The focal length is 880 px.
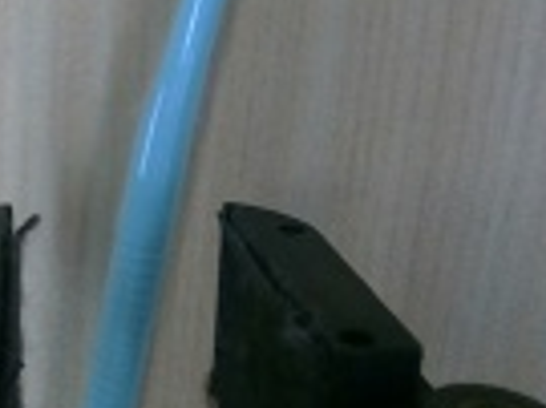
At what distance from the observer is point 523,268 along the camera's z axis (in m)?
0.141

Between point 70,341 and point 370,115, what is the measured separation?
0.056 metres

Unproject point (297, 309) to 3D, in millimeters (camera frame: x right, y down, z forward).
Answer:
(2, 9, 80)

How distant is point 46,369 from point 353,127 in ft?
0.194

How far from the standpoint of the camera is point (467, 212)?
0.452ft

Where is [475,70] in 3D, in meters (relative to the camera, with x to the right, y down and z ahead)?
(0.027, -0.018, 0.133)

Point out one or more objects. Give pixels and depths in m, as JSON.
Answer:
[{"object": "thin blue handle", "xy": [167, 163], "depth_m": 0.127}]

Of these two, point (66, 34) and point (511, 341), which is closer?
point (66, 34)

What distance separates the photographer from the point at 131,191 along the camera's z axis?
12.7 cm

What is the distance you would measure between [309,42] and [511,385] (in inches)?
2.40

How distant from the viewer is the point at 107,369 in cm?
13.4

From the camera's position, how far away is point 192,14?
12.3cm

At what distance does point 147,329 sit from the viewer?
0.437 ft

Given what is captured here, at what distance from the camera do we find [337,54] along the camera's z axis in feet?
0.424

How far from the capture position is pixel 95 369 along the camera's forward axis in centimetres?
13.4
